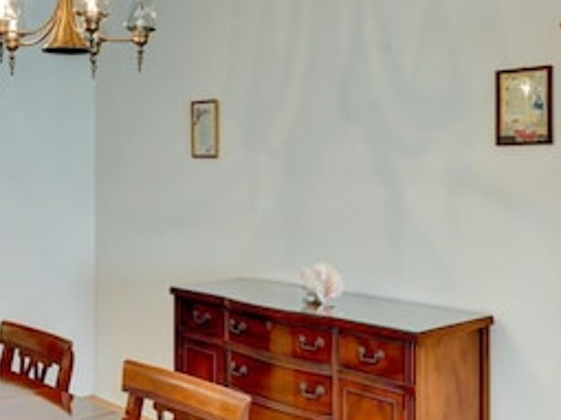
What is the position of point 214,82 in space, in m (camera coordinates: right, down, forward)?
(-0.37, -0.70, 4.08)

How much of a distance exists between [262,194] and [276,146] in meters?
0.26

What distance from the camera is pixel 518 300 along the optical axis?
2.99 metres

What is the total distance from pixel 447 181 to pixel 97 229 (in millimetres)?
2504

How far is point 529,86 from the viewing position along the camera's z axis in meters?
2.94

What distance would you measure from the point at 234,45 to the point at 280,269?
1208mm

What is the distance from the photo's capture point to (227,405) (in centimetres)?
191

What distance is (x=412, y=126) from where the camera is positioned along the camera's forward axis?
3.27 metres

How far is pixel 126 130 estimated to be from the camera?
462cm

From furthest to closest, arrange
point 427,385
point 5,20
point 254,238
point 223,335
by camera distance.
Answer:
point 254,238 > point 223,335 > point 427,385 > point 5,20

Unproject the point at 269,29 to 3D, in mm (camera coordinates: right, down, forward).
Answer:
(-64, -910, 3799)

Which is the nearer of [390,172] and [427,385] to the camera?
[427,385]

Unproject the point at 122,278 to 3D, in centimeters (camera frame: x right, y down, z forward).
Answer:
(-100, 43, 467)

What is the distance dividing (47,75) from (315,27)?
6.15ft

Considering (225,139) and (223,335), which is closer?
(223,335)

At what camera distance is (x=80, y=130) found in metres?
4.76

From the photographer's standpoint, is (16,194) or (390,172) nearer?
(390,172)

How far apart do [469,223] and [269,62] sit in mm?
1325

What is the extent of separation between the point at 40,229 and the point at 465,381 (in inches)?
107

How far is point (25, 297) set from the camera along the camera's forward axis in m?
4.46

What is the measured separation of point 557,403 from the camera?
2.91m

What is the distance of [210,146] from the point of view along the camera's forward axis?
412 cm

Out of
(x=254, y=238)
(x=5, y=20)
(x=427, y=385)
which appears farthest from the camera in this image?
(x=254, y=238)
